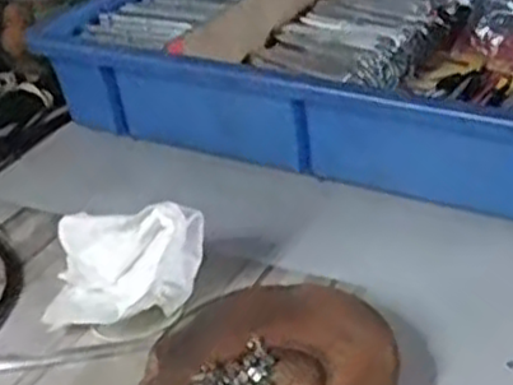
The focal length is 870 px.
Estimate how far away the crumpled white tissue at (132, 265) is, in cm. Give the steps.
Endpoints: (42, 321), (202, 213)
True span ≈ 10.4 cm
Span in the image = √((202 - 42)² + (321 - 213)²) = 193 px
Depth = focal length × true span / span in the image = 870 × 10.4 / 193 = 46.9 cm
